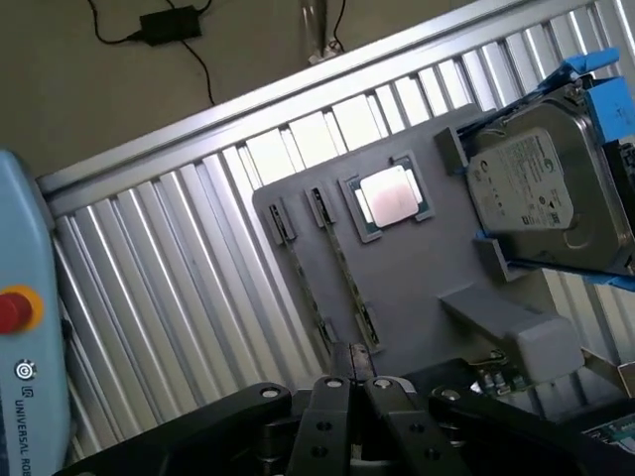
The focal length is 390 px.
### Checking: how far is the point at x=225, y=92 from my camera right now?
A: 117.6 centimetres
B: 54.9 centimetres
A

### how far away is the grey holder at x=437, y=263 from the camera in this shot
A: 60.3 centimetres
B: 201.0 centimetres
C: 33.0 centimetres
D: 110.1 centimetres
C

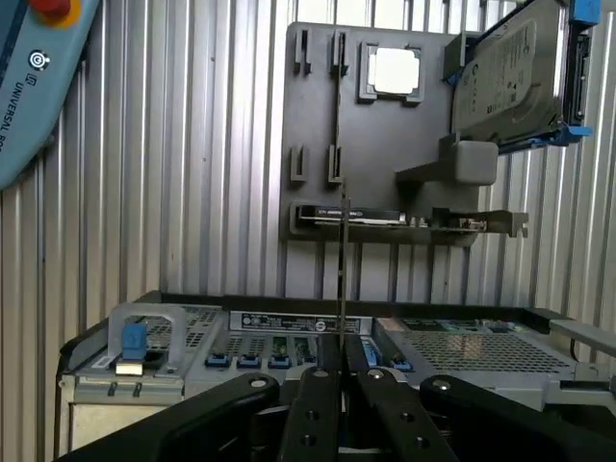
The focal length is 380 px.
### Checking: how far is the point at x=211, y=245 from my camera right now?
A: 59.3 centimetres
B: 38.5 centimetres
B

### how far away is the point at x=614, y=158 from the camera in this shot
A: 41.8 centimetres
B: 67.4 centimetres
A

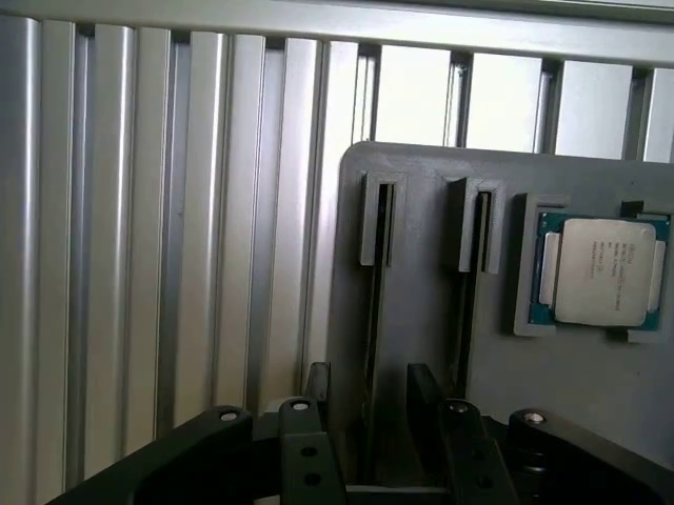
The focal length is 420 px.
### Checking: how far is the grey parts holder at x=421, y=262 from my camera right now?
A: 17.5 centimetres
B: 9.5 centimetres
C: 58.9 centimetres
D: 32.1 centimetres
A

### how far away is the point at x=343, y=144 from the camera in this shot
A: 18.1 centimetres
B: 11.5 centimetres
A

